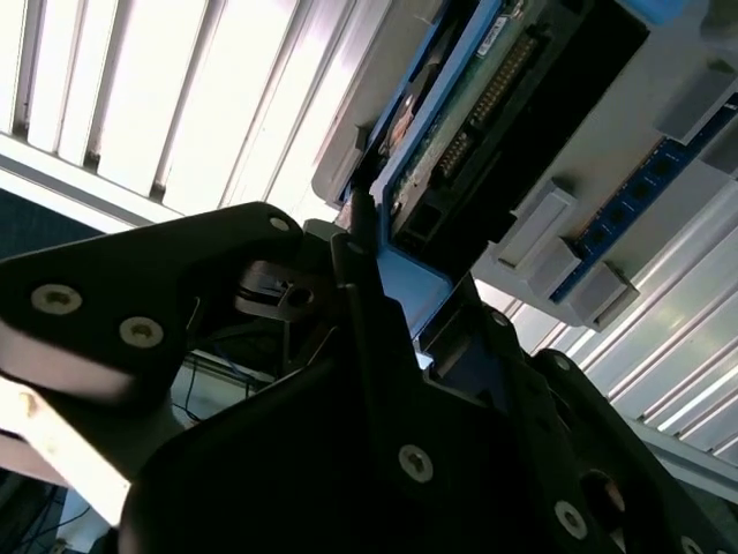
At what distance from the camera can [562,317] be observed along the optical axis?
30.9cm

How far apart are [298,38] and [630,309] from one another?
27.0cm

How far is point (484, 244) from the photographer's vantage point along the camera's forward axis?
0.119 m

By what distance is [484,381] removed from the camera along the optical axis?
104 millimetres

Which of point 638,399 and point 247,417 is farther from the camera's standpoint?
point 638,399

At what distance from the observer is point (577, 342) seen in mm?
325

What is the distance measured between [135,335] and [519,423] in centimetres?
6.7

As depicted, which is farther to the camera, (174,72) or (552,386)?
(174,72)

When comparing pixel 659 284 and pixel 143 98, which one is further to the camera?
pixel 659 284

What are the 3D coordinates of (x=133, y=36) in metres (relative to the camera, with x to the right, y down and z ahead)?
(-0.120, -0.122, 0.232)

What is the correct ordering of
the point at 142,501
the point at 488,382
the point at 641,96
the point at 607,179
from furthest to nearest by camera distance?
1. the point at 607,179
2. the point at 641,96
3. the point at 488,382
4. the point at 142,501

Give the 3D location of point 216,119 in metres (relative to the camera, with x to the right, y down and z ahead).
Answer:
(-0.084, -0.086, 0.253)

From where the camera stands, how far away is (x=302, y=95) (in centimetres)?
24.6

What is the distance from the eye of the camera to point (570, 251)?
0.265 m

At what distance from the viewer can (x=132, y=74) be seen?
0.242 m

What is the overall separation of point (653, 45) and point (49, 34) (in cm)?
30.6

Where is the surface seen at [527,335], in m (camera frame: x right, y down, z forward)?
(0.113, 0.044, 0.323)

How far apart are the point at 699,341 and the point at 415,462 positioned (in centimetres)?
34.5

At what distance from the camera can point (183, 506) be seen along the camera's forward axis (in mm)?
53

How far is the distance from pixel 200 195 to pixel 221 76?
0.072m

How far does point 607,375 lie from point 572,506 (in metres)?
0.311

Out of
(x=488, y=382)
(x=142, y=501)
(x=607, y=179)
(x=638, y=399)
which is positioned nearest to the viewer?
(x=142, y=501)

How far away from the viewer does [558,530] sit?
0.213 feet
